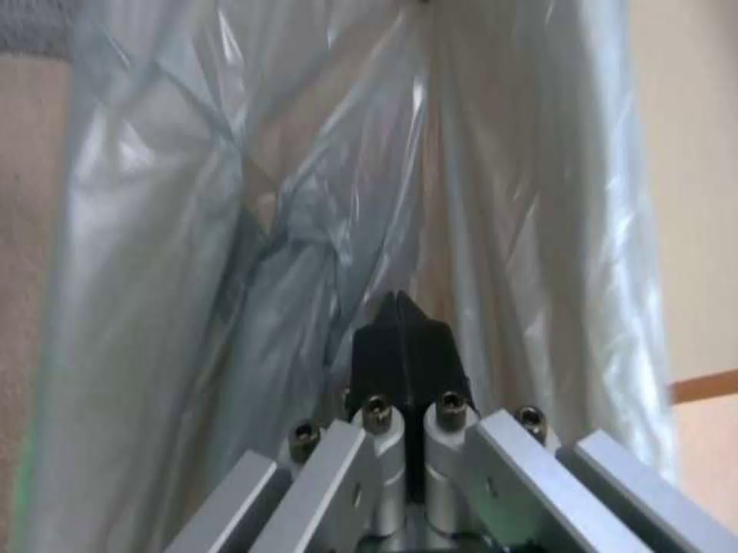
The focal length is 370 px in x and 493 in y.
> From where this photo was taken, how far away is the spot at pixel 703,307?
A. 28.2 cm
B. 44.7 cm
A
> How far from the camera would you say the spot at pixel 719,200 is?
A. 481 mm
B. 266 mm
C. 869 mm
B
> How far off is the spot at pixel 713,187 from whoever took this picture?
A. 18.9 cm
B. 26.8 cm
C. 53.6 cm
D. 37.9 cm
B
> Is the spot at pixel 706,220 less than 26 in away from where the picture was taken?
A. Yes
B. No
A
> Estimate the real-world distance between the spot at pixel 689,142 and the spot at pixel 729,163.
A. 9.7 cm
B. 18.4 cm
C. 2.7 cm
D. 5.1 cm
C
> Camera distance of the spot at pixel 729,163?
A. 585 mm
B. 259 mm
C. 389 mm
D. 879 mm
B
